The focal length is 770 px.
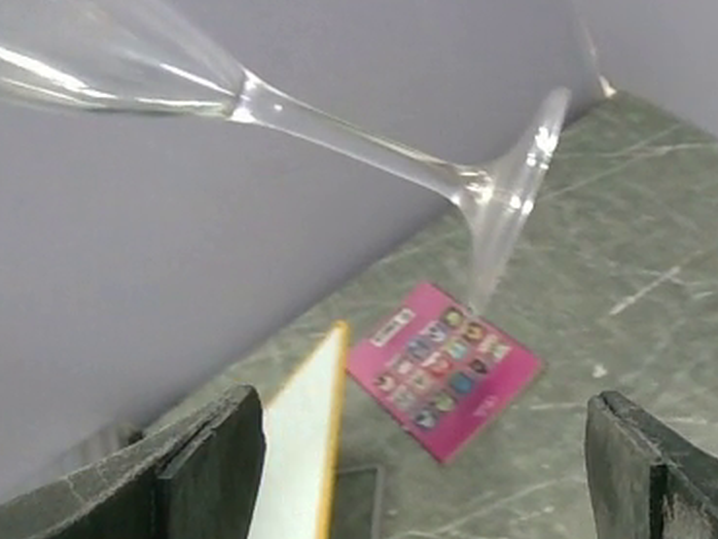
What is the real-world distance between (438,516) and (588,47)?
597 mm

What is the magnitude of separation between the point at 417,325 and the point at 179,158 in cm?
29.8

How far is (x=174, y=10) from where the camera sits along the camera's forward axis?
2.456 ft

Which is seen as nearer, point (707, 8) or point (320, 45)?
point (707, 8)

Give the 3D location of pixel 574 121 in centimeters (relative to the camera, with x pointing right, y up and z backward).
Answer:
(26.4, 18.0, -91.8)

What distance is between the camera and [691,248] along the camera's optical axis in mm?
699

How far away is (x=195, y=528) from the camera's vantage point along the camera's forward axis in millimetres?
110

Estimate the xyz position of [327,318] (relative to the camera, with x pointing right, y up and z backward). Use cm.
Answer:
(-3.4, -5.7, -89.3)

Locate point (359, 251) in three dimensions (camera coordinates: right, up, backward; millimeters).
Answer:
(2, 21, -948)

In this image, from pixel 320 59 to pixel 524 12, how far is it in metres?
0.245

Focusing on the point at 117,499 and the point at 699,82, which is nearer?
the point at 117,499

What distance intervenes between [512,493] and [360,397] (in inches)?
8.26

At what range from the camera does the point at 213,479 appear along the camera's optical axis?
11.8 centimetres

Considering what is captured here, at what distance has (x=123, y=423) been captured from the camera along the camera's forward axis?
0.943 m

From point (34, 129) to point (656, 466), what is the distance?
76.0 centimetres

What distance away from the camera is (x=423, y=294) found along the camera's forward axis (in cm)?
83.0

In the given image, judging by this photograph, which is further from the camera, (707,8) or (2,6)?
(707,8)

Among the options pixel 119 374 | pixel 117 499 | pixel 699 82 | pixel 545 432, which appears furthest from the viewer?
pixel 119 374

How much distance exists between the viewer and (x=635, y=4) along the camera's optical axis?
780mm

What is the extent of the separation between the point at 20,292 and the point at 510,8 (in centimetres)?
60.7

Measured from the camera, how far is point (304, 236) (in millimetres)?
912

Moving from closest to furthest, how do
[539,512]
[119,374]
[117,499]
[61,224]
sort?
[117,499]
[539,512]
[61,224]
[119,374]

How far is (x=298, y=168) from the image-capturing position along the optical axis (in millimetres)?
868
